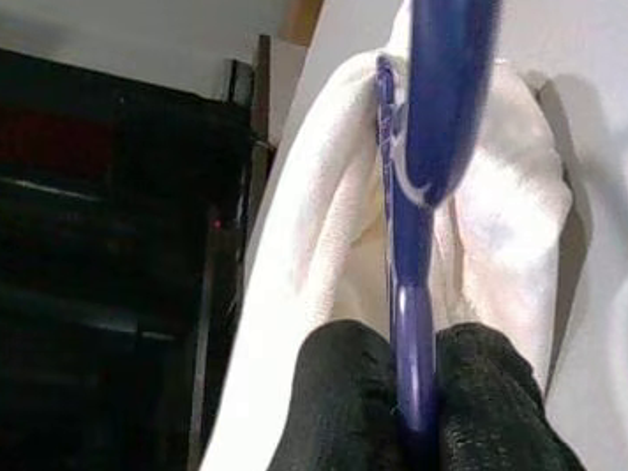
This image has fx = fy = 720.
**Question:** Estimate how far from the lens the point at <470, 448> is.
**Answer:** 6.5 cm

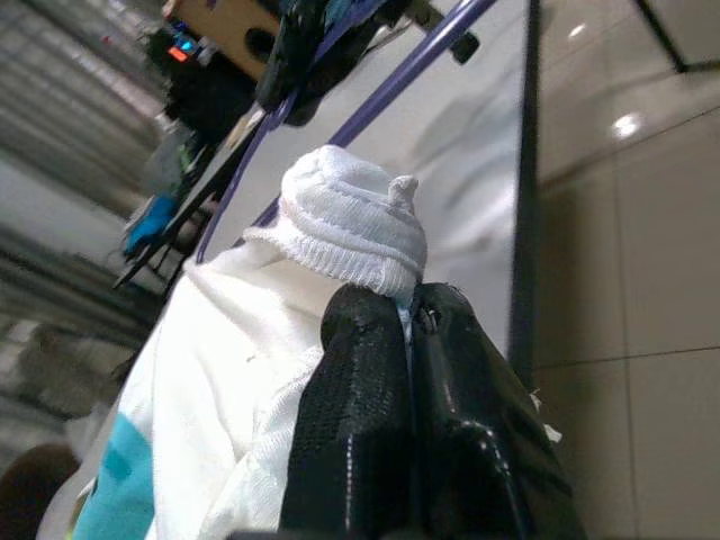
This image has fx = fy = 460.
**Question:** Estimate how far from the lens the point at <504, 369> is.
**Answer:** 6.8 cm

